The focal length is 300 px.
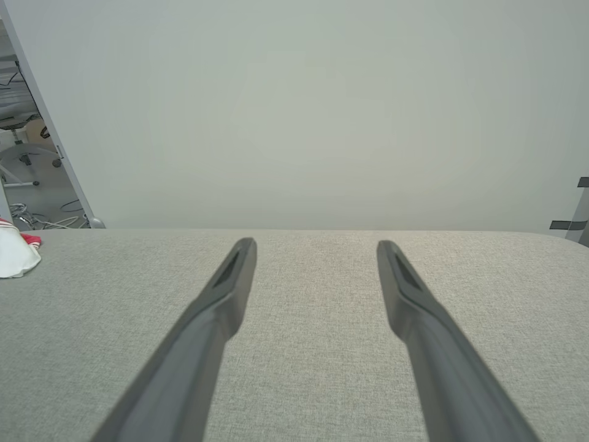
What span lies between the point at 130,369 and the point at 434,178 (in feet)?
1.884

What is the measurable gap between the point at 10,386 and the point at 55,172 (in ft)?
8.806

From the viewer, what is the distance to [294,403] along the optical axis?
231 mm

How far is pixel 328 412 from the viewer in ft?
0.732

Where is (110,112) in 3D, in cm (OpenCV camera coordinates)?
(-42.2, -24.9, 69.5)

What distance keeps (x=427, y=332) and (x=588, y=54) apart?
63.4 centimetres

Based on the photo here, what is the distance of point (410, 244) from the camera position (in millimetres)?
424

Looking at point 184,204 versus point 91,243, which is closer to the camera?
point 91,243

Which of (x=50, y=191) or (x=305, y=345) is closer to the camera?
(x=305, y=345)

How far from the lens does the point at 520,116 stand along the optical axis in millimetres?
499

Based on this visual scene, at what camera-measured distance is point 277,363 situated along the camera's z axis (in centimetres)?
26.2

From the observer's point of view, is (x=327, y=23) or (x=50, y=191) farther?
(x=50, y=191)

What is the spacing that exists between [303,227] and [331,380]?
1.607 ft

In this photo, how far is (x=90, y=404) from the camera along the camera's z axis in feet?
0.799

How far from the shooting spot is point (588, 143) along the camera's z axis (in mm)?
492

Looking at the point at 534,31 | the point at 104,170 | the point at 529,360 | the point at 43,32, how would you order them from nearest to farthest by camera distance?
the point at 529,360
the point at 534,31
the point at 43,32
the point at 104,170

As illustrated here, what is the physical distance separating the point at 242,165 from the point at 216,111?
12.4cm

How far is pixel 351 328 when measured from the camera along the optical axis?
289 millimetres

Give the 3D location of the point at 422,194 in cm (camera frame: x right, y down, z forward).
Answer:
(26.5, -5.3, 61.1)

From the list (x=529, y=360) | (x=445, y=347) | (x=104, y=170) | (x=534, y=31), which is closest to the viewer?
(x=445, y=347)

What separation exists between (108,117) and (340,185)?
0.561 m

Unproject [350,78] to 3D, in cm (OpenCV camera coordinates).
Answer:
(10.1, -25.8, 53.8)

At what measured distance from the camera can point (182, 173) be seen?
0.730 m
